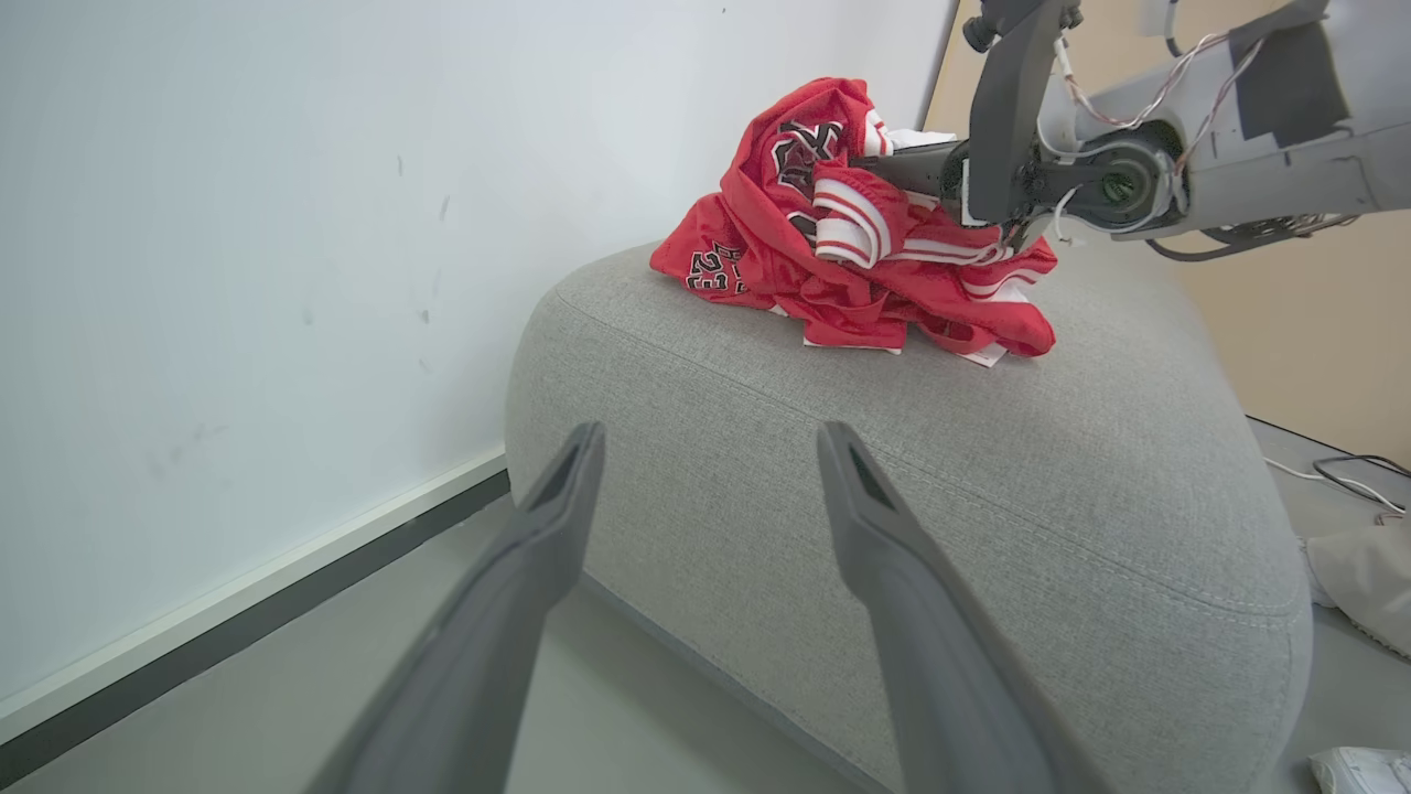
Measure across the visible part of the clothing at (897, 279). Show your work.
Real size ≈ 19.6 cm
Opposite edges: (734, 157), (987, 347)
Size in the image = √((987 − 734)² + (347 − 157)²) = 316 px
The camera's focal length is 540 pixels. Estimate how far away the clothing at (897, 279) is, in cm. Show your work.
Distance = focal length × real size / size in the image = 540 × 19.6 / 316 = 33.5 cm
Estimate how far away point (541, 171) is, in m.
0.510
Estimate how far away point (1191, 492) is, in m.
0.278
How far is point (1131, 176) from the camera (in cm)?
23.3
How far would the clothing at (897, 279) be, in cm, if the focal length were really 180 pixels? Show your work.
Distance = focal length × real size / size in the image = 180 × 19.6 / 316 = 11.2 cm
